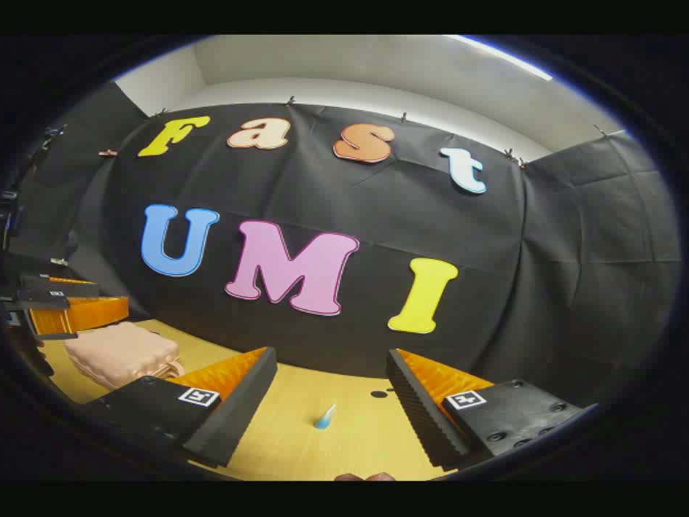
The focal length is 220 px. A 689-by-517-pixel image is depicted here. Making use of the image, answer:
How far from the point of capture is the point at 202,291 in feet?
2.084

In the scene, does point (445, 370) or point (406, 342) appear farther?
point (406, 342)

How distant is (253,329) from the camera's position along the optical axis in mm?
642

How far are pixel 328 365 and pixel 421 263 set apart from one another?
47.9 cm

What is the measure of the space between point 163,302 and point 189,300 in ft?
0.479

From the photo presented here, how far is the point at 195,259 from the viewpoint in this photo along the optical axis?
636mm

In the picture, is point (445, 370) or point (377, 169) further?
point (377, 169)

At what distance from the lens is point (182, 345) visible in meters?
0.611

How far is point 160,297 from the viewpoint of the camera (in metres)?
0.611

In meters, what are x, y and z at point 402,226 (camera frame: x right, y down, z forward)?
(0.177, -0.112, 0.648)

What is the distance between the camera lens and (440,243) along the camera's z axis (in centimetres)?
64.8

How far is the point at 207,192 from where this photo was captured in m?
0.642

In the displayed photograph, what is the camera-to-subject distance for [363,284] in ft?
2.089

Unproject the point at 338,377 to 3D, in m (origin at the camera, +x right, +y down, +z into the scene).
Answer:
(-0.016, 0.513, 0.731)

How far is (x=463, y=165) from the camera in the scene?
676mm

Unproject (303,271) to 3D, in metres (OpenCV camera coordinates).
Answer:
(-0.116, 0.042, 0.627)

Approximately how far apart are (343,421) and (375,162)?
891 millimetres

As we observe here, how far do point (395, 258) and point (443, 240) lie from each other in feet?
0.592

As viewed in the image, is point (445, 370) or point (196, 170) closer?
point (445, 370)

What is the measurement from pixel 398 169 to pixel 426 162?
0.130 meters

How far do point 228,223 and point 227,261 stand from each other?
14.2cm
